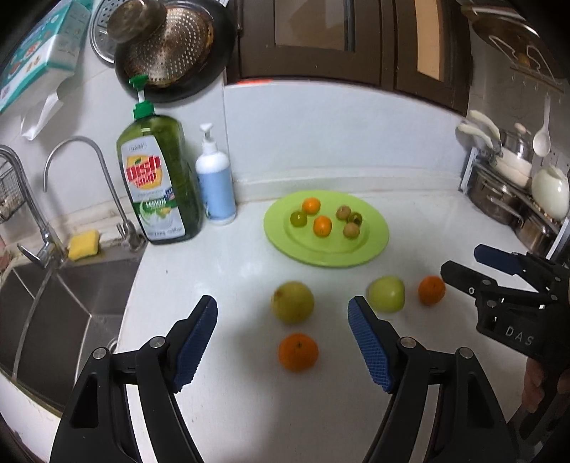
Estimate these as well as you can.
Q1. Figure out the depth difference between the spot at (249,340) and the closer spot at (351,391)
1) 51 mm
2) 78 mm
A1. 1

Q2. How far from the spot at (367,330) is the spot at (305,57)?
1) 162 mm
2) 288 mm
3) 510 mm
A2. 3

Q3. the depth at the spot at (282,397)?
1) 1861 mm
2) 852 mm
3) 179 mm
4) 390 mm
A3. 3

Q4. Farther one, the spot at (367,330) or the spot at (264,162)?
1) the spot at (367,330)
2) the spot at (264,162)
A4. 2

Q5. Range to the spot at (305,57)?
1) 346 mm
2) 189 mm
A5. 1

Q6. Estimate the true distance between the spot at (264,162) and the spot at (351,391).
1) 420 mm
2) 609 mm
A6. 1

